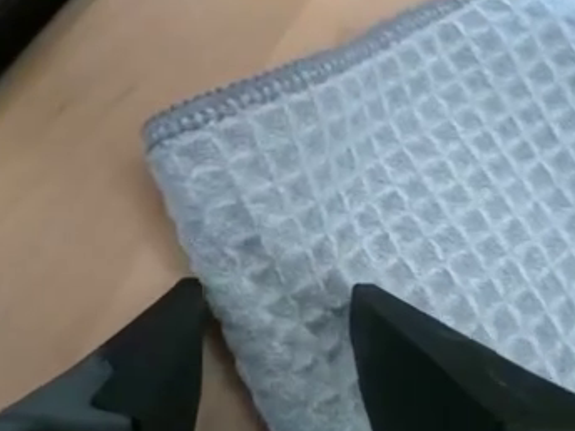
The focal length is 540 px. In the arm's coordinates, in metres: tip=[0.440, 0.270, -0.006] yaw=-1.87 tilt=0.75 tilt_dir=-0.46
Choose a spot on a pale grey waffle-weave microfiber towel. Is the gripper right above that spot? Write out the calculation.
Pale grey waffle-weave microfiber towel: at (498, 161)
Spot straight below the gripper: (280, 319)
Gap right in the image ~ 0.052 m
Gap up in the image ~ 0.037 m
Image right, in the arm's axes = (cos(yaw), sin(yaw)) = (cos(-1.87), sin(-1.87)) = (-0.295, -0.956)
Image up, in the arm's axes = (-sin(yaw), cos(yaw)) = (0.956, -0.295)
Move = gap right * image right + gap up * image up = 0.052 * (-0.295, -0.956) + 0.037 * (0.956, -0.295) = (0.020, -0.061) m
Target = tip + move = (0.440, 0.270) + (0.020, -0.061) = (0.460, 0.209) m
Distance to move = sqrt(0.020**2 + (-0.061)**2) = 0.064 m
Lined up (within 0.02 m)? 0.064 >= 0.02, so no
